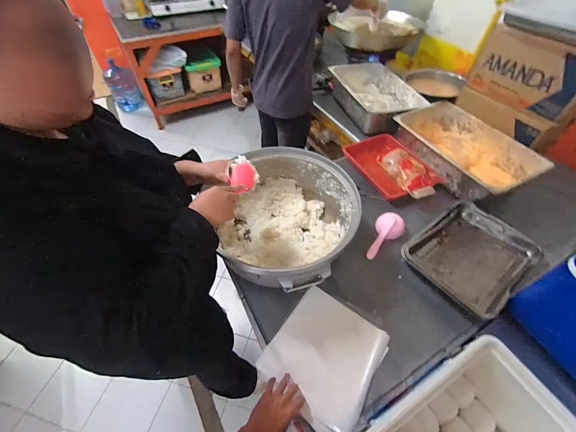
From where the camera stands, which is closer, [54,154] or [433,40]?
[54,154]

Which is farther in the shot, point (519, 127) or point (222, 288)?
point (222, 288)

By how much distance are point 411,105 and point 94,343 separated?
1.546 metres

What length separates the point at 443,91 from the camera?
1308 millimetres

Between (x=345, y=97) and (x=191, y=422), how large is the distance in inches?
70.87

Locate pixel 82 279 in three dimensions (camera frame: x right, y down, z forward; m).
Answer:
(-0.422, 0.130, 0.549)

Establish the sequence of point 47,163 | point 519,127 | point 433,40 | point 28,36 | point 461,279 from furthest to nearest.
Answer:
point 433,40 → point 519,127 → point 461,279 → point 47,163 → point 28,36

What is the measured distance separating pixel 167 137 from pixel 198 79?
62.6 cm

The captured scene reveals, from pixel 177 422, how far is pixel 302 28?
6.131 ft

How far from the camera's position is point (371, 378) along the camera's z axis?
2.217 feet

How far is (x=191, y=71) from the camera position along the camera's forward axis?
2.408 meters

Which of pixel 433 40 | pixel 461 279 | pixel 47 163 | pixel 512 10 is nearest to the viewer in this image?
pixel 47 163

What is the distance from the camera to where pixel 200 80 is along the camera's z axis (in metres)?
2.495

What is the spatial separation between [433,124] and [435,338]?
3.234ft

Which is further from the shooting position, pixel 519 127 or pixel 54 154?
pixel 519 127

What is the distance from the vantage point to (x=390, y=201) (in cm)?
104.5

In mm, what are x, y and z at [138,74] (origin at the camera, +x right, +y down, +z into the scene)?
(-1232, -1165, 2196)

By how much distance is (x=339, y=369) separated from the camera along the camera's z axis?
2.271ft

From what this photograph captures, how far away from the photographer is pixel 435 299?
793mm

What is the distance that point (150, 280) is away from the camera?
2.239ft

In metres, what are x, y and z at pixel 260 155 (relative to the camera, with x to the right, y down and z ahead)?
(-0.097, -0.212, 0.931)

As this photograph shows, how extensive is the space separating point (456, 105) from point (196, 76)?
2174mm

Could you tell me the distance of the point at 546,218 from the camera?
952 mm
